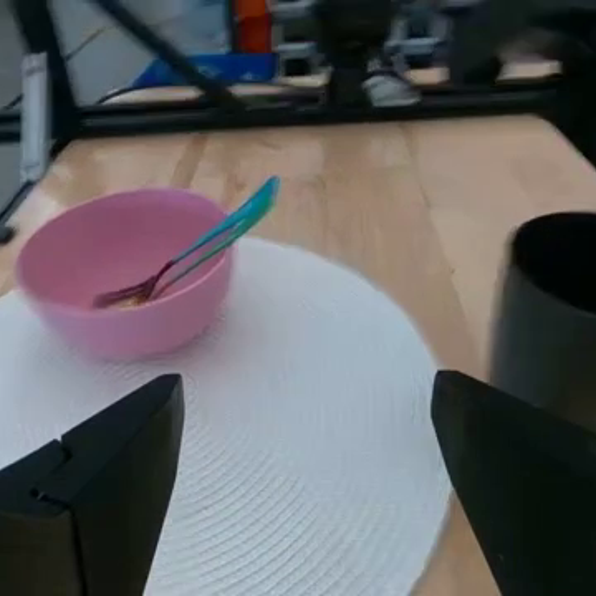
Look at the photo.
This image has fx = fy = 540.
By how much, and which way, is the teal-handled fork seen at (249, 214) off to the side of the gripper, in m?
0.013 m left, more or less.

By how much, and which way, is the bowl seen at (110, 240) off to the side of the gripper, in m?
0.120 m left, more or less.

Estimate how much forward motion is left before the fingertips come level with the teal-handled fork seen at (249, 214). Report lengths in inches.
Roughly 9.6 in.

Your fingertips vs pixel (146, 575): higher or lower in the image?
The fingertips are higher in the image.

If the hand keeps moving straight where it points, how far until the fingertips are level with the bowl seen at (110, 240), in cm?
That'd be 30.1 cm.

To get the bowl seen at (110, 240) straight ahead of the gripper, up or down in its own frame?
Shift down.

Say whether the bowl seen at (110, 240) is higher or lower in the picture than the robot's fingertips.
The bowl seen at (110, 240) is higher in the picture.

